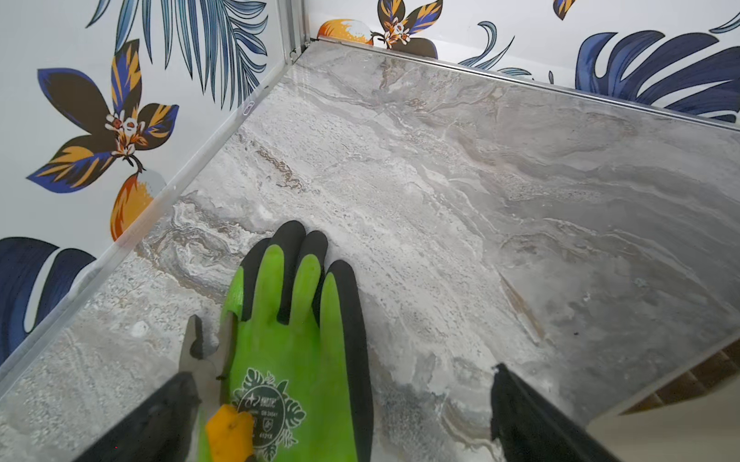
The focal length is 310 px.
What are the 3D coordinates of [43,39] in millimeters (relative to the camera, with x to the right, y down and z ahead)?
(-216, -118, 181)

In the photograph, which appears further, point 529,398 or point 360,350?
point 360,350

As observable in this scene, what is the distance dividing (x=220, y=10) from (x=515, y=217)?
0.363 m

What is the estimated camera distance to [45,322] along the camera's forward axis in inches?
8.94

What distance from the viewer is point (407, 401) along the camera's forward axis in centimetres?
19.5

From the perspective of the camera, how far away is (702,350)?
9.11 inches

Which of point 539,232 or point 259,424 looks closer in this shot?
point 259,424

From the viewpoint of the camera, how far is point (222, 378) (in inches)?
6.91

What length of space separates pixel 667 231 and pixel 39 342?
0.486m

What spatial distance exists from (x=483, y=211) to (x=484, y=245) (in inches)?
1.34

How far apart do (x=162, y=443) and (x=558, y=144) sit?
0.392 metres

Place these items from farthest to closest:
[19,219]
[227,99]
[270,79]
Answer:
[270,79] > [227,99] > [19,219]

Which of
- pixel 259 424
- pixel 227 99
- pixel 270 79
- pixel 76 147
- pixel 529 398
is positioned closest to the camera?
pixel 529 398

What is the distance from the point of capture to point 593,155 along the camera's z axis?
0.338 meters

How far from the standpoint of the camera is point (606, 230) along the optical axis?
0.930 ft

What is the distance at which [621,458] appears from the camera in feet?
0.533

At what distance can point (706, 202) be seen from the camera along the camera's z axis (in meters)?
0.313

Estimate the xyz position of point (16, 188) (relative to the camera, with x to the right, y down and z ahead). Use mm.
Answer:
(-242, -27, 191)

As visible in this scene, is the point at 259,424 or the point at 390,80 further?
the point at 390,80

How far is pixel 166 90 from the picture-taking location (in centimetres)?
28.0

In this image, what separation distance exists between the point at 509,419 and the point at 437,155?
0.252m

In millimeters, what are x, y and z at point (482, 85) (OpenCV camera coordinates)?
(140, -173, 393)

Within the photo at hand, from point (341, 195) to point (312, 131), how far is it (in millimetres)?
89
